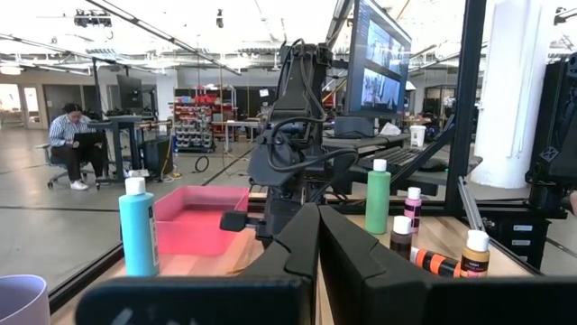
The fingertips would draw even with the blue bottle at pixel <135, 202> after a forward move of 29.3cm.
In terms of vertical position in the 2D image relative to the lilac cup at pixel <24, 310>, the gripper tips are further up.
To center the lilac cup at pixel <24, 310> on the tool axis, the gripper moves 20.6cm to the left and 11.7cm down.
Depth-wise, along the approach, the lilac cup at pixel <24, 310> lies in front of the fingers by 6.7cm.
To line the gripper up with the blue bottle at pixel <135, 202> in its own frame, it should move 24.4cm to the left and 14.6cm down.
